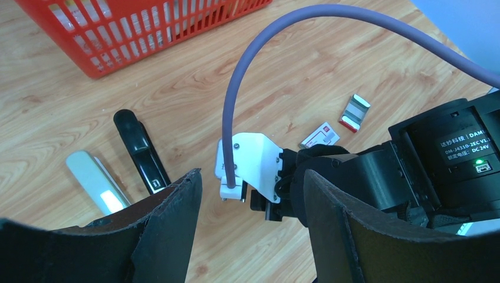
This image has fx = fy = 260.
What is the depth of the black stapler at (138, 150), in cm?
32.2
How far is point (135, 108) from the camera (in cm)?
40.3
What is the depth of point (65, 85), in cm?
39.2
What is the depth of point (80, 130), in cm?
37.4
